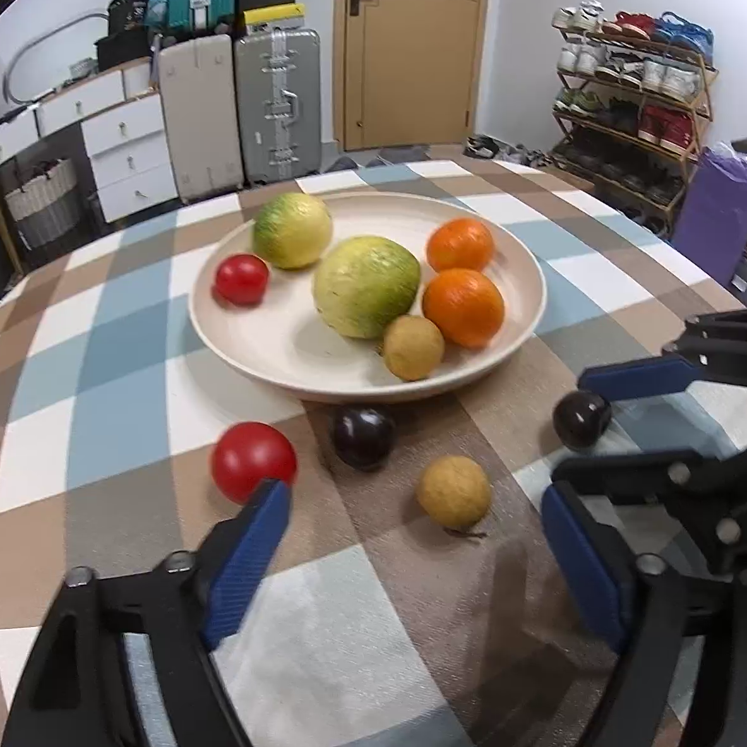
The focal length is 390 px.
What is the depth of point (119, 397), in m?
0.162
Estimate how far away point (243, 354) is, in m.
0.178
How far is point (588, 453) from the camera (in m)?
0.158
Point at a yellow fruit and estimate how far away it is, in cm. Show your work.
Location: (454, 492)
Edge pixels: (417, 483), (492, 503)
Size in the image = √((492 - 417)² + (503 - 483)²) = 78 px
Physical size ≈ 2.6 cm
Depth = focal length × physical size / size in the image = 390 × 2.6 / 78 = 13.0 cm
